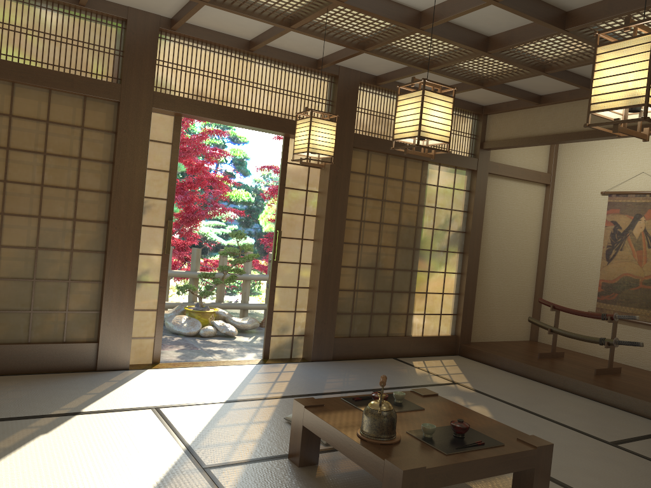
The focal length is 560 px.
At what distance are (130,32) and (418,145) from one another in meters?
2.96

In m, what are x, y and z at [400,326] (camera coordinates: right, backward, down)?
(0.86, -6.41, 0.94)

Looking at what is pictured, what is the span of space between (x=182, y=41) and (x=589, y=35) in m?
3.28

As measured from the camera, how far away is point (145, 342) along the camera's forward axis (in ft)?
16.5

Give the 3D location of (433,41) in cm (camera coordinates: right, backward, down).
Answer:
(88, -458, -165)

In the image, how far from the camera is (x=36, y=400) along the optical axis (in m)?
3.81

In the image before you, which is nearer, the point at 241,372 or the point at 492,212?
the point at 241,372

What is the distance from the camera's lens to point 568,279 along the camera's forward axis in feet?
23.6

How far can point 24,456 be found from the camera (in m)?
2.96

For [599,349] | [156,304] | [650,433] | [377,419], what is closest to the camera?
[377,419]

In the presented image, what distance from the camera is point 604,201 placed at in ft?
22.5

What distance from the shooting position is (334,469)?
3.18m

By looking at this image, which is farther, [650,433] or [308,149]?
[650,433]

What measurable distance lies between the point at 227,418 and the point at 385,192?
10.5 ft

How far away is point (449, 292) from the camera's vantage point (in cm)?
675

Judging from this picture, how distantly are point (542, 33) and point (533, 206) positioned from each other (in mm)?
3608

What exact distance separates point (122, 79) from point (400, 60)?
7.81 ft

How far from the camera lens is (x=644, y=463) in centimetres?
374

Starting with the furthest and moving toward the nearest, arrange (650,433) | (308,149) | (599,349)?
(599,349), (650,433), (308,149)

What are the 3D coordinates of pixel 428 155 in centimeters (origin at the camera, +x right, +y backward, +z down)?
(56, -306, -48)

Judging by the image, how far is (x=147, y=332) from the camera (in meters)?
5.04

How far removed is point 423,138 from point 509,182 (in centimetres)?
450

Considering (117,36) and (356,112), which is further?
(356,112)
